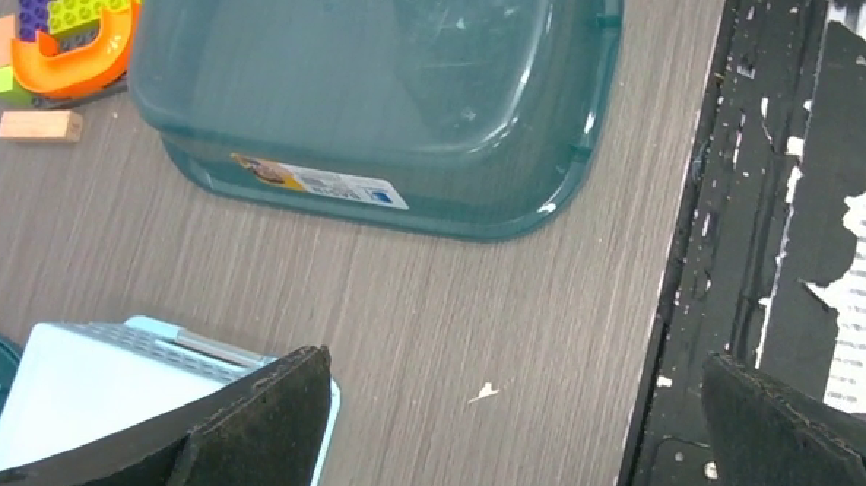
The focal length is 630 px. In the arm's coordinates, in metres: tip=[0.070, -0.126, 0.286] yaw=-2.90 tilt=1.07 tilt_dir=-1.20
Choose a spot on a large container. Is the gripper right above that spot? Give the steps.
Large container: at (371, 69)
Where the gripper would land: (614, 385)
Gap right in the image ≈ -0.140 m
Gap up in the image ≈ 0.196 m
Image right, in the arm's axes = (cos(yaw), sin(yaw)) = (cos(-2.90), sin(-2.90)) = (-0.971, -0.239)
Image up, in the arm's axes = (-sin(yaw), cos(yaw)) = (0.239, -0.971)
Move = gap right * image right + gap up * image up = -0.140 * (-0.971, -0.239) + 0.196 * (0.239, -0.971) = (0.183, -0.157) m
Target = tip + move = (0.070, -0.126) + (0.183, -0.157) = (0.253, -0.283) m
Length of the move = sqrt(0.183^2 + (-0.157)^2) = 0.241 m
Lined up (within 0.02 m)? 0.241 >= 0.02, so no
